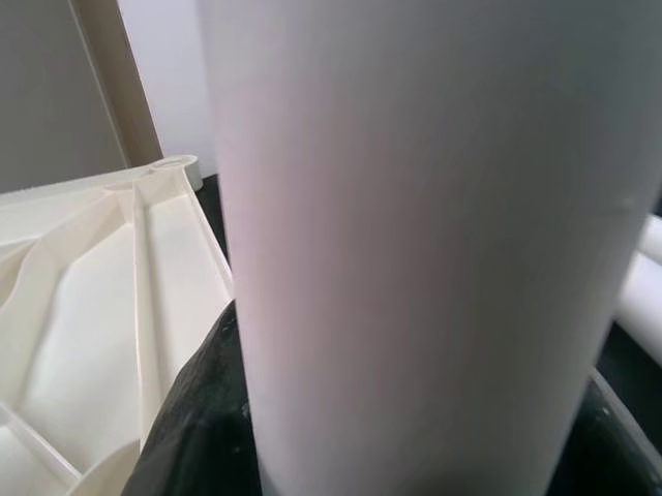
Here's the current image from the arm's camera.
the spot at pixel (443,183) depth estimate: 4.4 centimeters
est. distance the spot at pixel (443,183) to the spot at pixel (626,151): 2.0 centimeters
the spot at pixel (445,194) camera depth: 4.4 centimeters
